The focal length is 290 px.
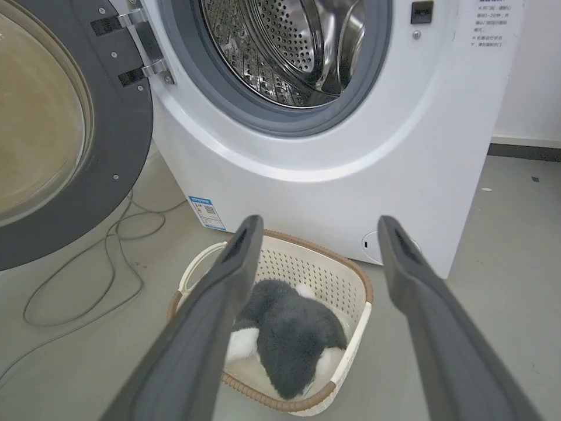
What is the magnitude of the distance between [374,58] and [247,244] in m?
0.337

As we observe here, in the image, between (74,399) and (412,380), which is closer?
(412,380)

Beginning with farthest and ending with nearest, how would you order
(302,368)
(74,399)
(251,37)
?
1. (251,37)
2. (74,399)
3. (302,368)

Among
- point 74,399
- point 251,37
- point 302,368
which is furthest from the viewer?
point 251,37

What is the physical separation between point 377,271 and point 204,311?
1.903 ft

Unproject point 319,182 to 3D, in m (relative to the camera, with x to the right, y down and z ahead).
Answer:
(0.068, -0.050, 0.493)

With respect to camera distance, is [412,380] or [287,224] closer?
[412,380]

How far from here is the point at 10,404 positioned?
580mm

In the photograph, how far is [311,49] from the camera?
0.723 meters

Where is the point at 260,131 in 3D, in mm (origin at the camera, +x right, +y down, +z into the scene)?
(-33, -136, 501)

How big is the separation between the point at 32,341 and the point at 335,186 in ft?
2.477

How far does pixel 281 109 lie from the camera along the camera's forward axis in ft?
1.593

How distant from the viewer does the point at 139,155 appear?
520mm

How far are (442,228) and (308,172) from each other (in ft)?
0.806

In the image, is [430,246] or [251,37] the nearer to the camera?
[430,246]

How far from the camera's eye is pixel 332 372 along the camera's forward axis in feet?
1.256

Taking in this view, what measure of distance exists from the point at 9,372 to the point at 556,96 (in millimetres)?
1404

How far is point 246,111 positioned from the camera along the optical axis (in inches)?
19.44

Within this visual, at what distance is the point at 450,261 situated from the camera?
487 millimetres

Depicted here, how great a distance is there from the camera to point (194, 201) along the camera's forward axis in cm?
72.0

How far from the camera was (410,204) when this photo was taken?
1.442ft

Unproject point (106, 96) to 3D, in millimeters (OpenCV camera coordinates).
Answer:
(-257, -169, 448)

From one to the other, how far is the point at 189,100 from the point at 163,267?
1.422 feet
